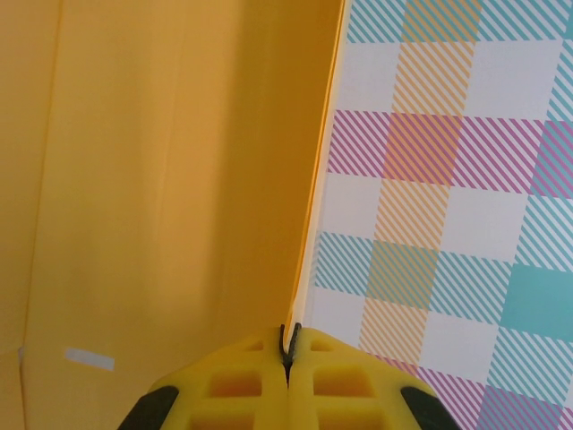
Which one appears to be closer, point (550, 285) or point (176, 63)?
point (176, 63)

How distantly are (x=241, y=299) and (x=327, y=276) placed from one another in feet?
1.313

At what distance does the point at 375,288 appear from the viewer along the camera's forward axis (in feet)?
1.680

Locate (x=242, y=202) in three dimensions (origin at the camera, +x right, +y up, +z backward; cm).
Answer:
(-1.7, 0.6, -14.7)

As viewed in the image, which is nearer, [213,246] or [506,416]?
[213,246]

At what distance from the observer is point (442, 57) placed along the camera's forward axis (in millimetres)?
435

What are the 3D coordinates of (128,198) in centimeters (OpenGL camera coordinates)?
(-6.4, 0.7, -14.6)

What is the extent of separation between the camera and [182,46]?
0.462 feet

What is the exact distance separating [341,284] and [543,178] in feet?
0.955

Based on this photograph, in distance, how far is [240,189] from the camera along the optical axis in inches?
5.77

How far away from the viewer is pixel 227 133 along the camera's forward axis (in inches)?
5.72

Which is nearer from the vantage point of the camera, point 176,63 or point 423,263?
point 176,63

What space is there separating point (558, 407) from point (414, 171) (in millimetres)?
357

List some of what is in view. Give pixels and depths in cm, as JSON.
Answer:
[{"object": "upright box wall", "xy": [179, 179], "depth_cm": 14.6}]

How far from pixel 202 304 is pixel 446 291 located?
0.424 m

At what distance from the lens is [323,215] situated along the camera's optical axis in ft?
1.710

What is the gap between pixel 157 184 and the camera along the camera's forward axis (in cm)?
14.5

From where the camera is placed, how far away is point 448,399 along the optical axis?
19.76 inches
